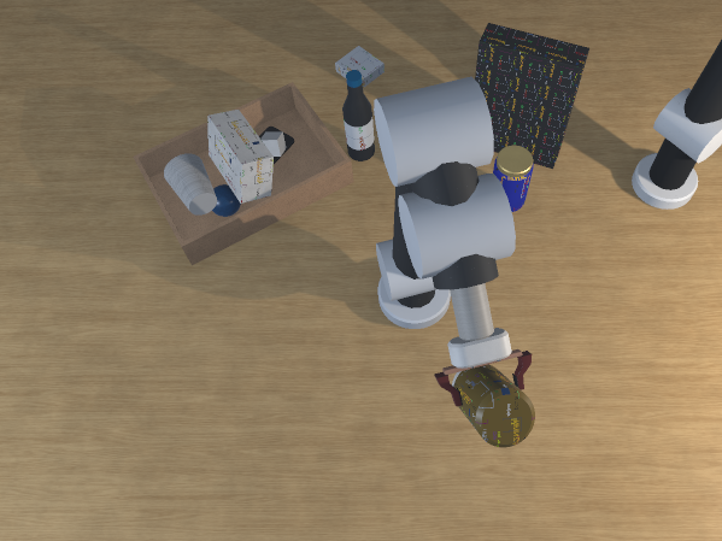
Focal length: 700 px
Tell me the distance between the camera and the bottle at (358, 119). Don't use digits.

One hundred forty centimetres.

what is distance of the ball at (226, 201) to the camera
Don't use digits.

One hundred forty-two centimetres.

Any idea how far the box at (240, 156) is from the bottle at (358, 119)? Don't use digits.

Twenty-five centimetres.

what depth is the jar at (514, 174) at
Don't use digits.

One hundred thirty-two centimetres.

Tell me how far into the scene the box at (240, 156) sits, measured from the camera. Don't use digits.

One hundred thirty-five centimetres.

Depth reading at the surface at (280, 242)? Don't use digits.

One hundred forty-four centimetres.

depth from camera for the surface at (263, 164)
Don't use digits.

One hundred thirty-seven centimetres.

